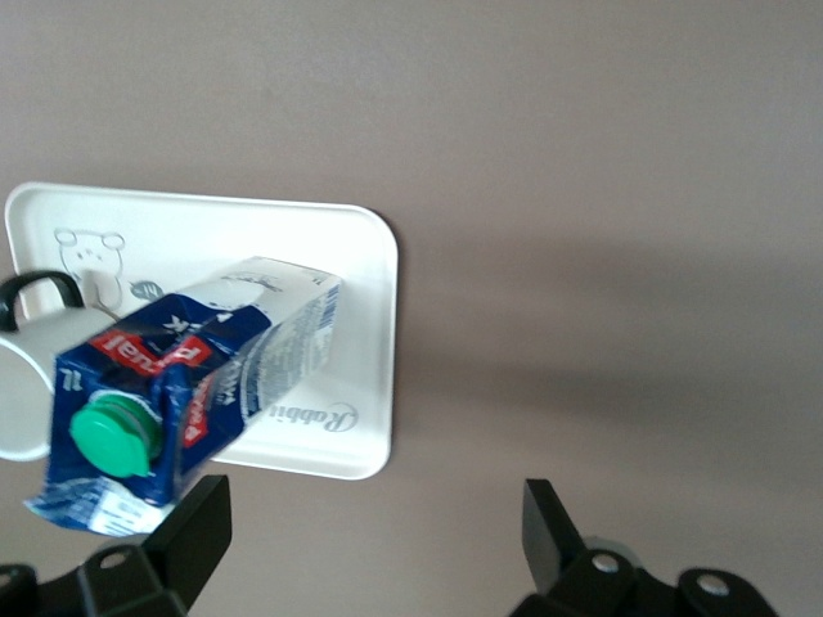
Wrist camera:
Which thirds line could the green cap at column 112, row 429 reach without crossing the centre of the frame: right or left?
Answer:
Left
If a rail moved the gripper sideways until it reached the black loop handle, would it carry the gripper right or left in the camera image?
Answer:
Left
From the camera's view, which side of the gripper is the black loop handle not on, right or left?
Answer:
Right
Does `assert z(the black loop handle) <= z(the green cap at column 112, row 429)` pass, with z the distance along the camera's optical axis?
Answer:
No
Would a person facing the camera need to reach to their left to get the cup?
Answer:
No
